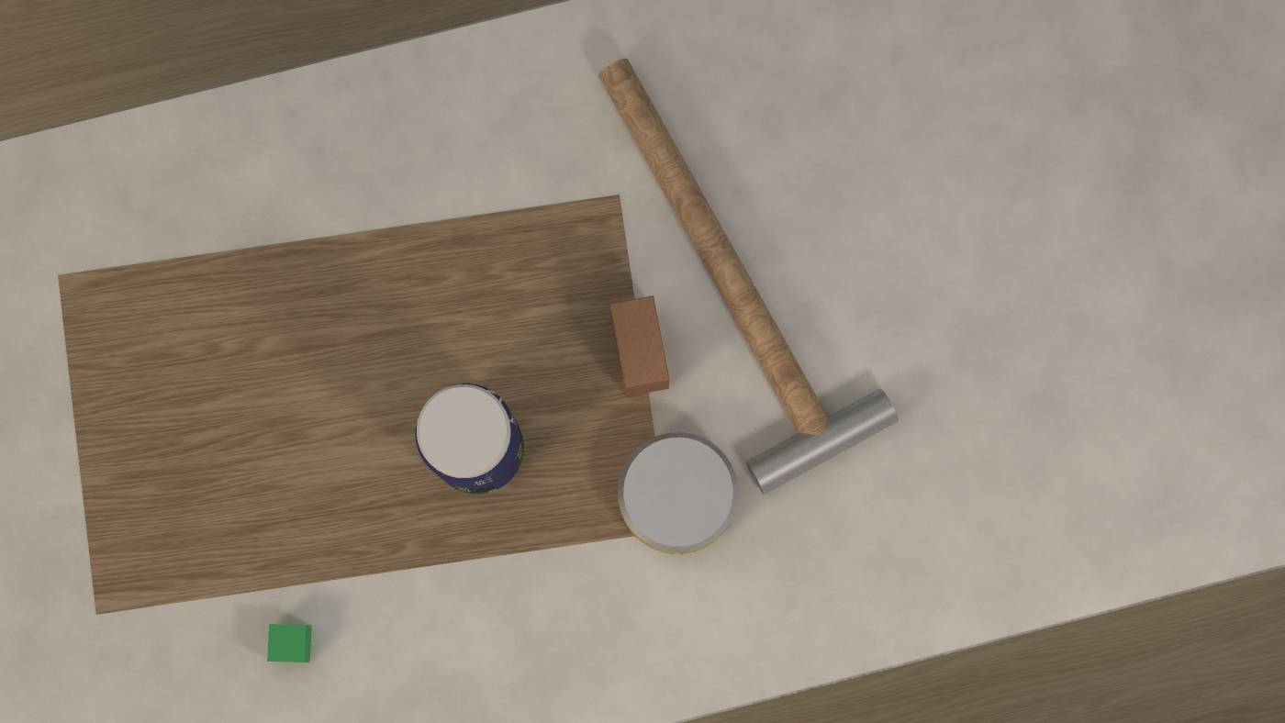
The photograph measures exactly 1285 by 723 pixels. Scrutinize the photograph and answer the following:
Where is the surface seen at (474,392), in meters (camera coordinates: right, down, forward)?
(-0.112, 0.020, 1.458)

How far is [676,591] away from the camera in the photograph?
1573 millimetres

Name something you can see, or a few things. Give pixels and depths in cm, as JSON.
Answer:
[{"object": "hammer", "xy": [744, 303], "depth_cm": 157.4}, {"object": "box", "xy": [640, 346], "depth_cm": 153.6}]

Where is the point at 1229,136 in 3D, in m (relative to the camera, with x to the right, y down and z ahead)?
(0.431, -0.165, 1.616)

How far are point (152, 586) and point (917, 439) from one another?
21.99 inches

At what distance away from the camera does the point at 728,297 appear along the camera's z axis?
1.58m

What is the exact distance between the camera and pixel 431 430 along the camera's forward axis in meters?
1.45

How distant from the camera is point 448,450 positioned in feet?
4.77

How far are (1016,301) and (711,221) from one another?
0.754 feet

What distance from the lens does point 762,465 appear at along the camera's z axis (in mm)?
1559

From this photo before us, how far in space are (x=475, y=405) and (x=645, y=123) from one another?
26.7 cm

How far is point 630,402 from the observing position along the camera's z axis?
159.0 cm

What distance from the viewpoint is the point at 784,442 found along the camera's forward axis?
1568 millimetres

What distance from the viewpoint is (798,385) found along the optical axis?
1567 mm

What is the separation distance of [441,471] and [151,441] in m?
0.26
